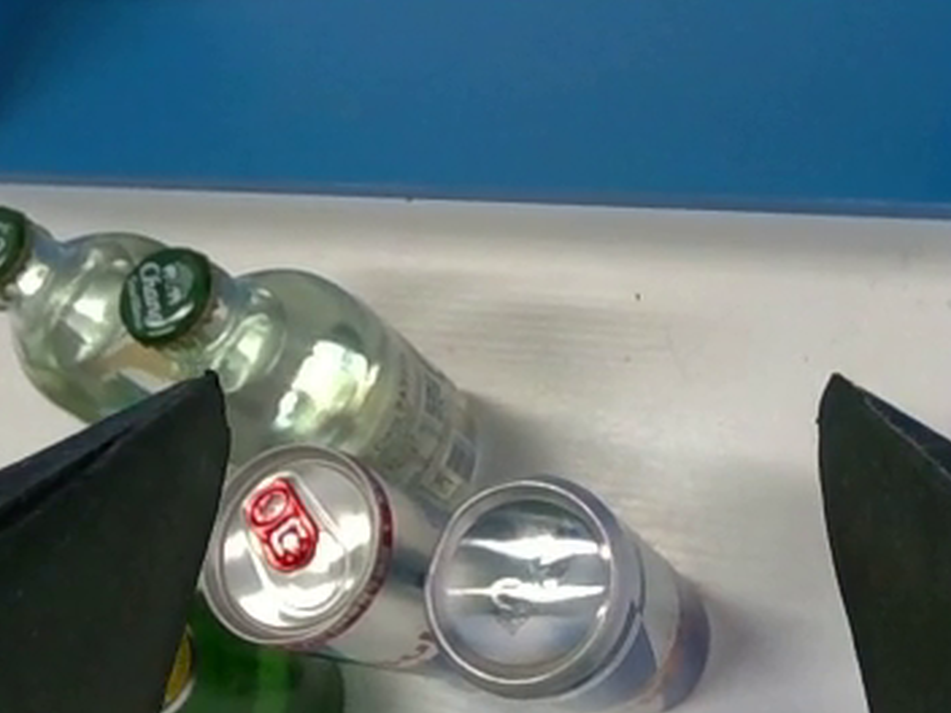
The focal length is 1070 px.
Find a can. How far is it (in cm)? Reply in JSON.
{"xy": [552, 606], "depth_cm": 24.2}
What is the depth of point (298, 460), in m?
0.280
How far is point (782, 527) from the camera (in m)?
0.368
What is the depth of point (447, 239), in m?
0.454
